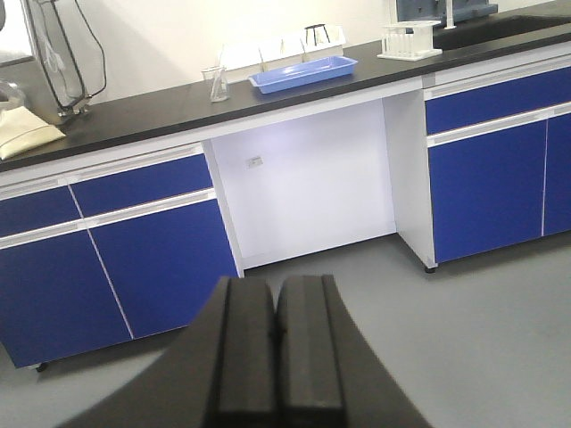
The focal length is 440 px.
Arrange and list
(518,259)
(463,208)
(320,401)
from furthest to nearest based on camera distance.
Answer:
1. (518,259)
2. (463,208)
3. (320,401)

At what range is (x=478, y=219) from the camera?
1449 millimetres

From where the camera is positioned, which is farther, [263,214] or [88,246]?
[263,214]

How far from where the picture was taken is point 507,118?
1.323m

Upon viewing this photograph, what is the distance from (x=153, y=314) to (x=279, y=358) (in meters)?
1.442

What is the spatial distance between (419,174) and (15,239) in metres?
1.248

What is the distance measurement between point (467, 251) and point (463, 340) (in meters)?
0.335

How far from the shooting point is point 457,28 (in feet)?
5.662

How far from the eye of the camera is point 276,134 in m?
1.613

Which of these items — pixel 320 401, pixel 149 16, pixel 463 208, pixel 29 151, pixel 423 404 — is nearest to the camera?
pixel 320 401

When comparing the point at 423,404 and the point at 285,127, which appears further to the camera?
the point at 285,127

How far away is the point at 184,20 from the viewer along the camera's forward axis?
176.6 cm

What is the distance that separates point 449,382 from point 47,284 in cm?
118.1

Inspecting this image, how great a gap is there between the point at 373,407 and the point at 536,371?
1310 mm

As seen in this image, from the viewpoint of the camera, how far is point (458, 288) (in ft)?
4.861

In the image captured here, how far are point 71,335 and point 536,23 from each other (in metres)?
1.952

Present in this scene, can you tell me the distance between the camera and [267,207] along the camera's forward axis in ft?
5.645

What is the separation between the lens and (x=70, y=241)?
1.301 meters

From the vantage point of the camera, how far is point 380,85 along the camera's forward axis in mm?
1226

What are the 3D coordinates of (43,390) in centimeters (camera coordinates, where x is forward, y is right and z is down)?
(143.3, -74.4, 63.2)

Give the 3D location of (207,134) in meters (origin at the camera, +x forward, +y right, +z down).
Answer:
(1.218, -0.182, -0.174)

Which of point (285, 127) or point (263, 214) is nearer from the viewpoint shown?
point (285, 127)

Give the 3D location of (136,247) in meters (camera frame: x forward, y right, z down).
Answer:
(1.334, -0.412, 0.155)
